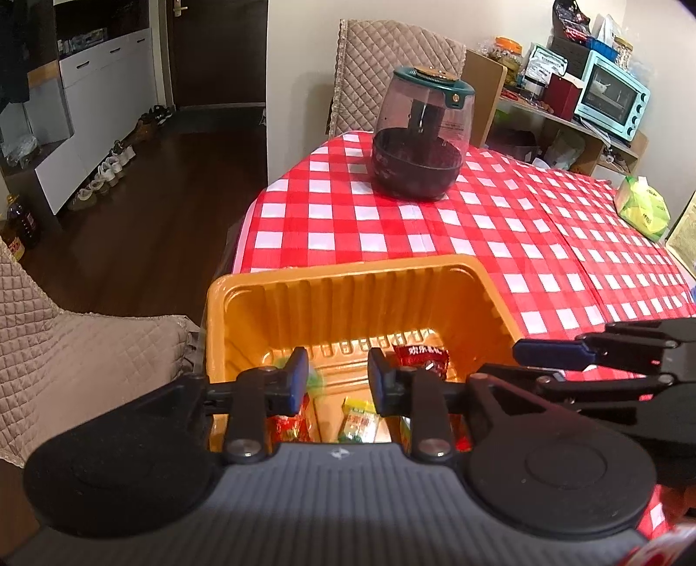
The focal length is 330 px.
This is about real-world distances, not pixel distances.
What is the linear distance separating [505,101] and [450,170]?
0.729 metres

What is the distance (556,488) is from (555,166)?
1.539 m

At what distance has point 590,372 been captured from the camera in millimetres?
261

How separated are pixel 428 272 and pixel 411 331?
6.1cm

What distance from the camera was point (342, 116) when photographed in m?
1.010

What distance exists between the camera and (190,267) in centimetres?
125.9

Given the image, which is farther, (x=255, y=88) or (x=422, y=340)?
(x=255, y=88)

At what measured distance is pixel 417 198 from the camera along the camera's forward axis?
417mm

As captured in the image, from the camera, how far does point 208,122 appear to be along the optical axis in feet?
7.577

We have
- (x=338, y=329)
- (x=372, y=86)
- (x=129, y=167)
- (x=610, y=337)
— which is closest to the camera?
(x=610, y=337)

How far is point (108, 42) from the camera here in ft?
4.386

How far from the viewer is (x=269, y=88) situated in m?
1.161

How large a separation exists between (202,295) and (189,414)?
1209 millimetres

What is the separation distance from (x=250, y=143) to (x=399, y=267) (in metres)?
2.099

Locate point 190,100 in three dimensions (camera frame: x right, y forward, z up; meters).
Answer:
(-1.393, 2.485, 1.634)

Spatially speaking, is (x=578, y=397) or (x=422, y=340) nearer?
(x=578, y=397)

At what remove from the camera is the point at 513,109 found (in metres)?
1.225

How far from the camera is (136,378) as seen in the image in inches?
20.74

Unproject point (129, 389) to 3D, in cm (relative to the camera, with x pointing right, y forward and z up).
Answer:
(-41.0, 50.8, -22.4)

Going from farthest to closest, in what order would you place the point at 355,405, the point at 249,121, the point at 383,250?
1. the point at 249,121
2. the point at 383,250
3. the point at 355,405

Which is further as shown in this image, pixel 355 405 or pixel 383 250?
pixel 383 250

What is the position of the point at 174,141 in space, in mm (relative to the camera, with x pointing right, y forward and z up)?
(-1246, 2069, 1005)

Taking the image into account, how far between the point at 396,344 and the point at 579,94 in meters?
1.195
